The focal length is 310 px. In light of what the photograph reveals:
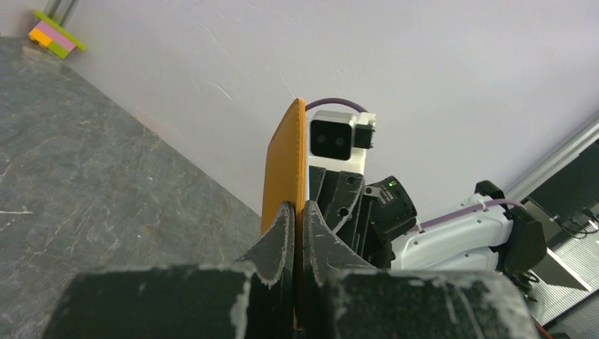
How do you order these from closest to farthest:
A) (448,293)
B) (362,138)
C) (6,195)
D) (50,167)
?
(448,293) → (362,138) → (6,195) → (50,167)

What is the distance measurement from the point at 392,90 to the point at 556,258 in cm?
68.8

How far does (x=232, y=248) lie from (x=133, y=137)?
0.300 meters

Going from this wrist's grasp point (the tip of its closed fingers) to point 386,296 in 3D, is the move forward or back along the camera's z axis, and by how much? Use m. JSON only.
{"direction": "back", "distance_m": 0.117}

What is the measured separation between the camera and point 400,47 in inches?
25.18

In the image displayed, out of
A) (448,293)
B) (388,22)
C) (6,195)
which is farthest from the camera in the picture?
(388,22)

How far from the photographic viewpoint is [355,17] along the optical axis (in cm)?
62.6

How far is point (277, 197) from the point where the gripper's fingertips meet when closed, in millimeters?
19

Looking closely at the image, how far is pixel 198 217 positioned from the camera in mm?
554

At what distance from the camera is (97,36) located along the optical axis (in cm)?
65.6

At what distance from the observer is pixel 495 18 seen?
615 millimetres

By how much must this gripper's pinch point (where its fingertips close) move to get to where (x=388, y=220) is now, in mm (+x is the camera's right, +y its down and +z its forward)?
(96, 38, 192)

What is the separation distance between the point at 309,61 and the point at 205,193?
0.356 meters

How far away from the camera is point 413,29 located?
2.060 ft

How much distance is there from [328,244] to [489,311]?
0.062 m

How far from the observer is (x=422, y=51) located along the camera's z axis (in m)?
0.640

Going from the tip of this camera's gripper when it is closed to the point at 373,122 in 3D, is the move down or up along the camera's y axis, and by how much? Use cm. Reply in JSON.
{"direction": "up", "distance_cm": 6.5}

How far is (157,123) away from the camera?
2.288ft

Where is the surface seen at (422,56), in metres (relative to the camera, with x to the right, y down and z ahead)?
(0.250, -0.242, 0.643)

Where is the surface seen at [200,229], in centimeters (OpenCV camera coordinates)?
(-18.3, 10.3, 53.6)

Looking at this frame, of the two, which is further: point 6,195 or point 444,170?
point 444,170

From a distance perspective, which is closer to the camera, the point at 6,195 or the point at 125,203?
the point at 6,195

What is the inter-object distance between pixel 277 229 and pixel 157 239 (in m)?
0.411

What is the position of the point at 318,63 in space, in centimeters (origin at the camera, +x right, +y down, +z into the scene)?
(2.9, -22.9, 65.5)

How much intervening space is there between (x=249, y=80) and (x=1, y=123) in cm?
41.2

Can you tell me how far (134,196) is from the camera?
482 millimetres

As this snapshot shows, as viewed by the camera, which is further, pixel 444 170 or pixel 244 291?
pixel 444 170
